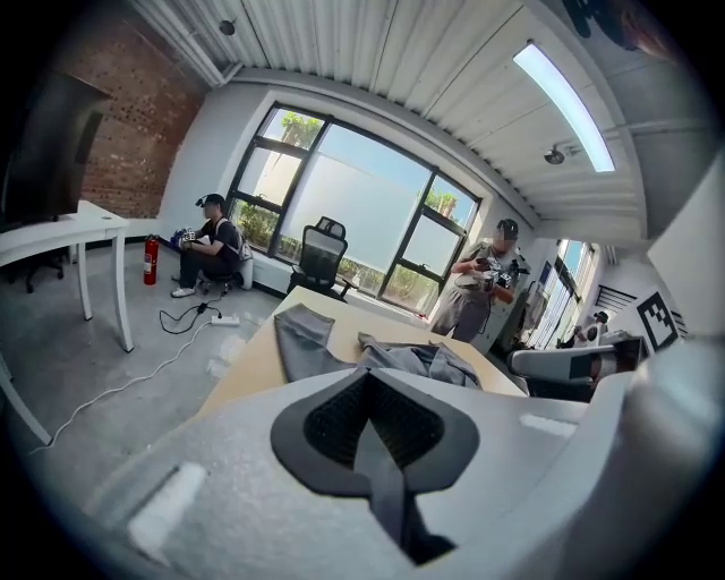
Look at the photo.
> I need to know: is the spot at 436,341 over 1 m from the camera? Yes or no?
no
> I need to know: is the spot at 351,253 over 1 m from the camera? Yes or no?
yes
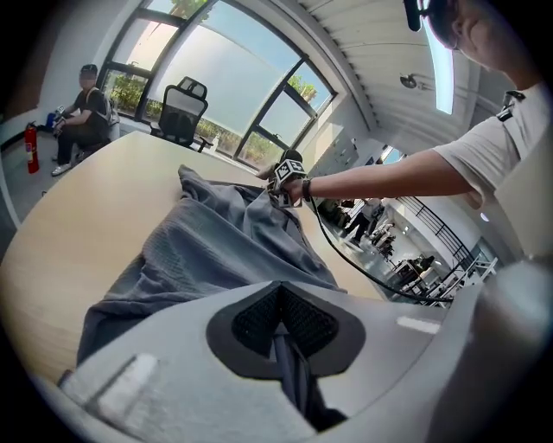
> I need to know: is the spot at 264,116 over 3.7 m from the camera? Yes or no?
no
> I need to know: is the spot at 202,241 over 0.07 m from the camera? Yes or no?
yes
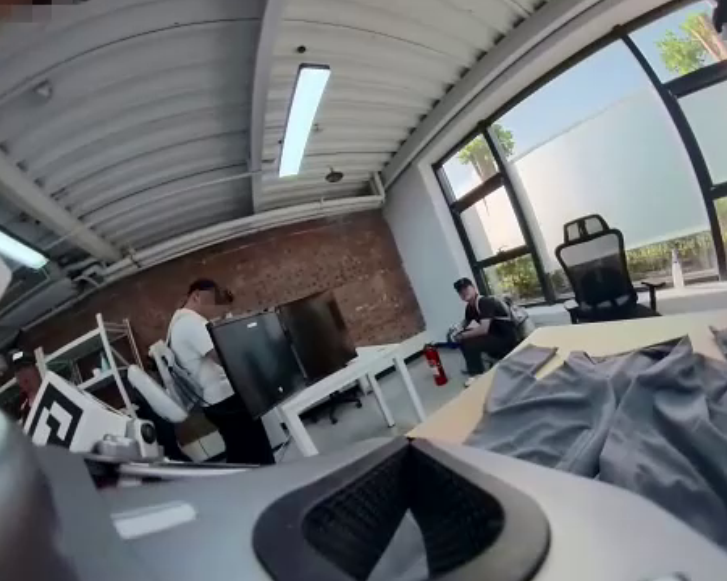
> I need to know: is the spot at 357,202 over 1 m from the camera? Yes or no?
yes
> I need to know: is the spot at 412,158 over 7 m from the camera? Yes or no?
no
